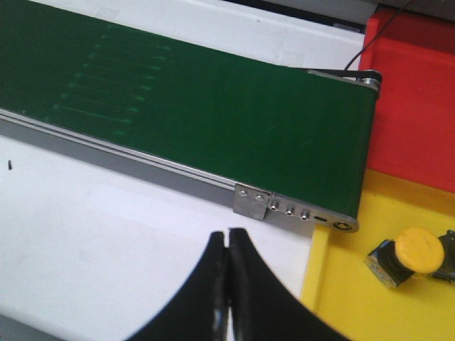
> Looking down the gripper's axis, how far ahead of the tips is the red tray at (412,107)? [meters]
0.349 meters.
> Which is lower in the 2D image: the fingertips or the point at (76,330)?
The point at (76,330).
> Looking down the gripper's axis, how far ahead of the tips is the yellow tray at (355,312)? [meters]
0.166 meters.
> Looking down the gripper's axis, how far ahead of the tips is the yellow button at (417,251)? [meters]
0.147 meters.
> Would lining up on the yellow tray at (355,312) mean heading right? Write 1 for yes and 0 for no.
1
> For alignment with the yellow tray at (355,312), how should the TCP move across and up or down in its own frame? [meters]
0.119 meters right and 0.180 meters down.
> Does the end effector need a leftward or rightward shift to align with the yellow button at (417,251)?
Right.
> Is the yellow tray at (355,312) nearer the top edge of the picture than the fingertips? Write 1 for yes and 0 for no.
0.
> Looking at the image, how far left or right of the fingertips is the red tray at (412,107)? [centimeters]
23.3 centimeters right.
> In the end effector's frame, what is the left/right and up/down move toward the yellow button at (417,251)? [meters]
0.152 meters right and 0.097 meters down.
